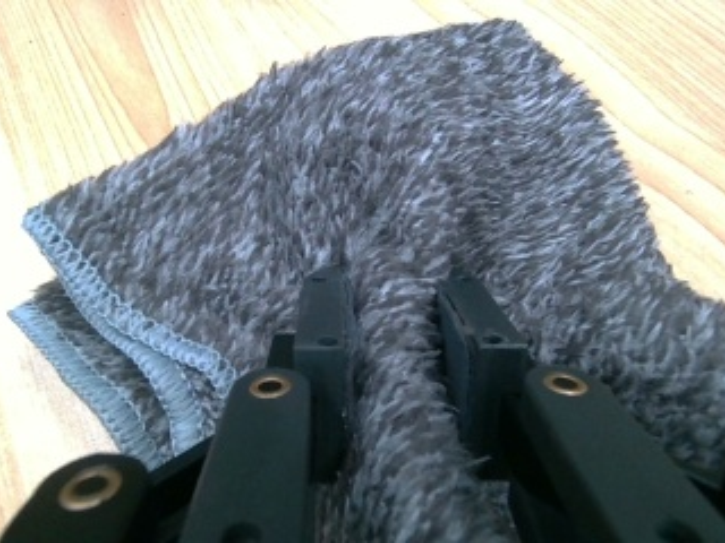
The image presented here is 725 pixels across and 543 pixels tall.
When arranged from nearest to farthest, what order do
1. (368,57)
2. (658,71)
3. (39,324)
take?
(39,324)
(368,57)
(658,71)

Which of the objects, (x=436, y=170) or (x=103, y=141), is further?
(x=103, y=141)

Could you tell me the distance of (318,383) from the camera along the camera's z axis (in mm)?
71

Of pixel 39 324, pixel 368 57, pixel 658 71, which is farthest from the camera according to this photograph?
pixel 658 71

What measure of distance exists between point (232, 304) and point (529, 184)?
71mm

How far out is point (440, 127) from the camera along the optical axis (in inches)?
4.57

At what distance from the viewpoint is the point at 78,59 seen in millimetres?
153

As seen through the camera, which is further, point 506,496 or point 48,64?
point 48,64

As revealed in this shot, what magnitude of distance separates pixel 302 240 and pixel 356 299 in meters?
0.017

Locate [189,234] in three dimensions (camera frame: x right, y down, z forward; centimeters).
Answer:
(-3.5, -0.7, 9.8)

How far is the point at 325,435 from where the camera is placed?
0.236 ft

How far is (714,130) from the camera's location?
5.81 inches

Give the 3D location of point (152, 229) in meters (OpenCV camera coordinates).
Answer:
(-0.042, -0.008, 0.098)

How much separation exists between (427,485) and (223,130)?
3.52 inches

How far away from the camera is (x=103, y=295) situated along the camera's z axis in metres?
0.091

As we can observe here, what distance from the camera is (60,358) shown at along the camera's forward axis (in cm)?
8.9

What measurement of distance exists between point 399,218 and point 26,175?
0.107 metres

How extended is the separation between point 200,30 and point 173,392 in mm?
127

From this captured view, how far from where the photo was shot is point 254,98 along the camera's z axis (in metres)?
0.124

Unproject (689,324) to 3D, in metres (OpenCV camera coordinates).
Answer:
(0.057, 0.009, 0.087)

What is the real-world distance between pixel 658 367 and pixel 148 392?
89 millimetres

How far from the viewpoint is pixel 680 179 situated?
13.9cm
